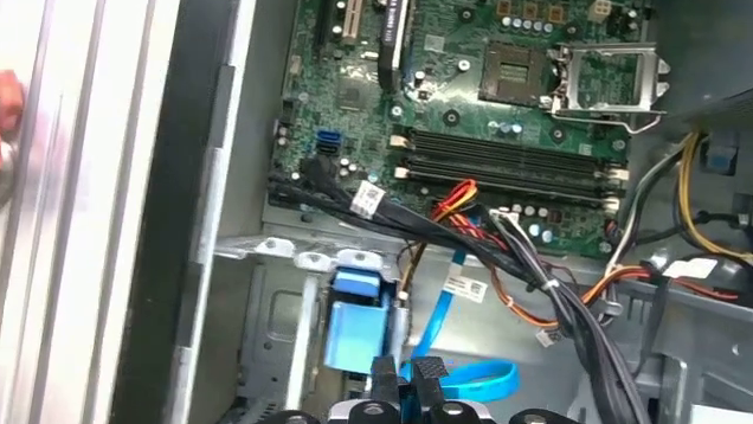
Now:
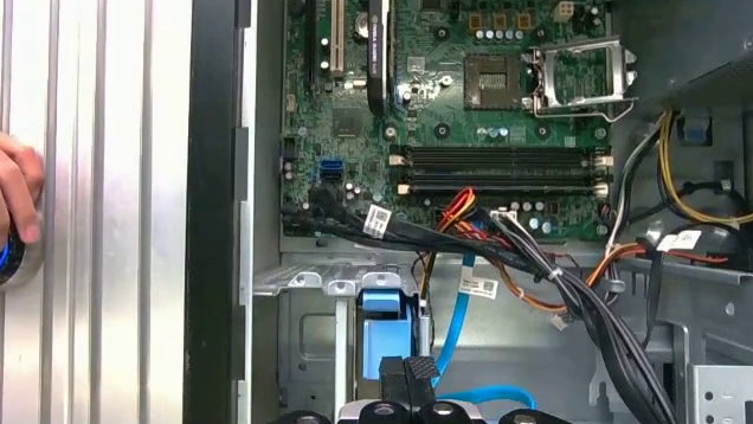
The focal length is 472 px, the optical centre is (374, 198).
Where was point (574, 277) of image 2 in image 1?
[570, 292]
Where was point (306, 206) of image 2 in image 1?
[295, 176]
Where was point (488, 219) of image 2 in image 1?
[486, 217]
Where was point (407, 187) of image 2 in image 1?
[406, 171]
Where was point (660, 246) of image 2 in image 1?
[667, 272]
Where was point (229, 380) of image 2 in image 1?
[172, 345]
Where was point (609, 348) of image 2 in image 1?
[597, 373]
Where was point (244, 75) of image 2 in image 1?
[240, 8]
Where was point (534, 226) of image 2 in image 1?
[534, 233]
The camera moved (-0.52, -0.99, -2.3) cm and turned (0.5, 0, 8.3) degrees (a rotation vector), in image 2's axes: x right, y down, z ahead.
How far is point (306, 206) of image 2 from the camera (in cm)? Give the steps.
Match in image 1: (295, 176)
Lens distortion: small
Corrected for the turn = (295, 176) rotated by (-0.5, 0, -8.3) degrees = (293, 192)
Parallax in y = 192 - 206 = -14 px
Pixels from centre = 192 - 198 = -6 px
Depth = (focal length · move down - pixels from centre · move ahead) / parallax = (472 · (-0.99) - (-6) · (-2.3)) / (-14) = (-467.28 - 13.8) / (-14) = -481.08 / (-14) = 34.4 cm
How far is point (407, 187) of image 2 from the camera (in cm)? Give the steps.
Match in image 1: (406, 171)
Lens distortion: small
Corrected for the turn = (406, 171) rotated by (-0.5, 0, -8.3) degrees = (402, 171)
Parallax in y = 171 - 187 = -16 px
Pixels from centre = 171 - 198 = -27 px
Depth = (focal length · move down - pixels from centre · move ahead) / parallax = (472 · (-0.99) - (-27) · (-2.3)) / (-16) = (-467.28 - 62.1) / (-16) = -529.38 / (-16) = 33.1 cm
